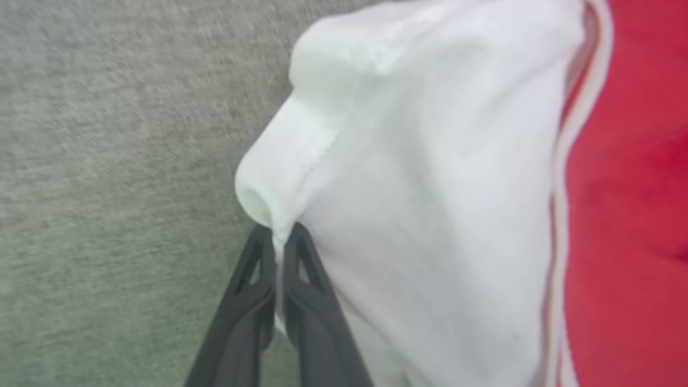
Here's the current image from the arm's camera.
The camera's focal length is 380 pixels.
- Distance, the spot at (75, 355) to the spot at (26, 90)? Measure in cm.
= 7.2
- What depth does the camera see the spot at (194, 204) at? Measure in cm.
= 9.9
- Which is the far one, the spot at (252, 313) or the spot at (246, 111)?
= spot at (246, 111)
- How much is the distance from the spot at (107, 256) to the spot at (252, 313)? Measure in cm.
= 5.1
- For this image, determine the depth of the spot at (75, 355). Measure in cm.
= 9.1
